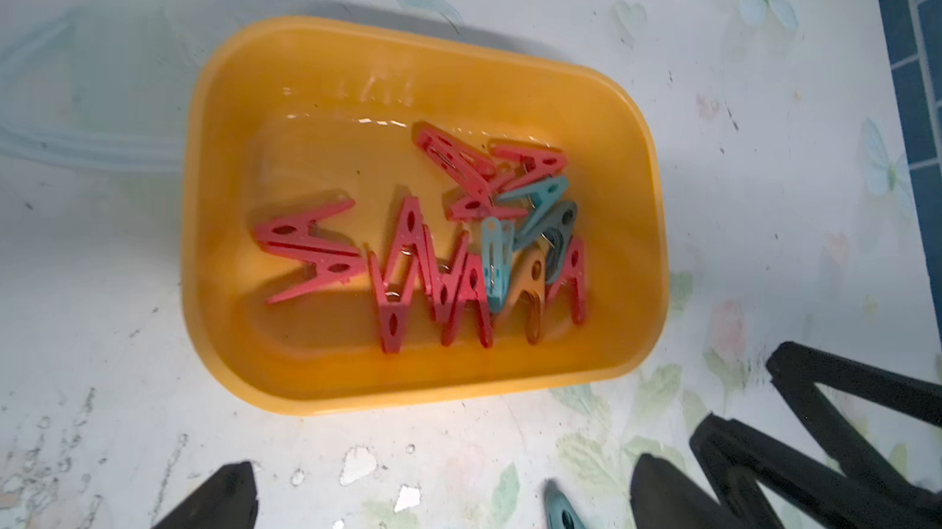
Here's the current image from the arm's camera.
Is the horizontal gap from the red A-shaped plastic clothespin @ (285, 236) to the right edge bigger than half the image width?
Yes
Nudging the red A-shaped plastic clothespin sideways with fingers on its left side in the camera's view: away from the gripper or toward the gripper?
Toward the gripper
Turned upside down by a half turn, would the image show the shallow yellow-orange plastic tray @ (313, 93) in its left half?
No
